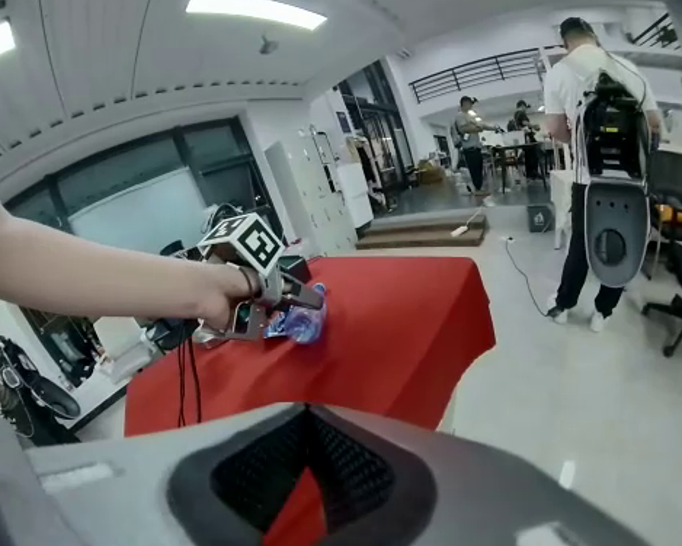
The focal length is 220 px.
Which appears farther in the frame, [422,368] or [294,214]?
[294,214]

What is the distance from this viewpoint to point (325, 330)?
42.2cm

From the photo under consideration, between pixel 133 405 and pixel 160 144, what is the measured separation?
10.586 feet

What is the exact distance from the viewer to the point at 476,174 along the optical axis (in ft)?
10.596

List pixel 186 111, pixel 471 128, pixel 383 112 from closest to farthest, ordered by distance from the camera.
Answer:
1. pixel 186 111
2. pixel 471 128
3. pixel 383 112

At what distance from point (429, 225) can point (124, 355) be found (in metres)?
3.869

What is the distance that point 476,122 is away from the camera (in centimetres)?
278.4

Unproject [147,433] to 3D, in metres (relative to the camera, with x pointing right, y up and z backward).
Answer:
(-0.345, -0.288, -0.244)

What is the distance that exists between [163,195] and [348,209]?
2.556m

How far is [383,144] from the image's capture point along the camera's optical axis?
4985 millimetres

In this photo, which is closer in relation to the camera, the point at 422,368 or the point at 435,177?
the point at 422,368

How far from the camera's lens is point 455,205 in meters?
3.142

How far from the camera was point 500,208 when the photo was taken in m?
2.533

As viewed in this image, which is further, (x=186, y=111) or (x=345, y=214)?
(x=345, y=214)

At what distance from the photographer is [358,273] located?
624 millimetres

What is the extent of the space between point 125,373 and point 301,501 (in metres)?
2.423

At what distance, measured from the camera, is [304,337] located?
36.8 centimetres

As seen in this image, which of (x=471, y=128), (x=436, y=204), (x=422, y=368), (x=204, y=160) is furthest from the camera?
(x=436, y=204)

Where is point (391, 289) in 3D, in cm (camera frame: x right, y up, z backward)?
(11.4, -3.6, -49.2)

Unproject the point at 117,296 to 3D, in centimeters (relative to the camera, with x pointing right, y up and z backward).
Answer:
(-21.4, -1.7, -14.8)

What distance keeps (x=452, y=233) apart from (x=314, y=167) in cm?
195.9

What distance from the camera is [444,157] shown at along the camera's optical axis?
5.735 meters

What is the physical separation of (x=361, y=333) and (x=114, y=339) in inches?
99.32
